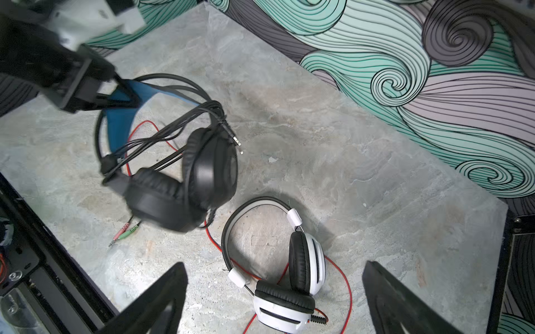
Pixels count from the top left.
If you removed whichever of the blue-lined headband at (121, 115) or the white headphones at (300, 264) is further left in the image, which would remain? Answer: The white headphones
To pan the camera from the blue-lined headband at (121, 115) toward the white headphones at (300, 264), which way should it not turn, left or right? Answer: Left
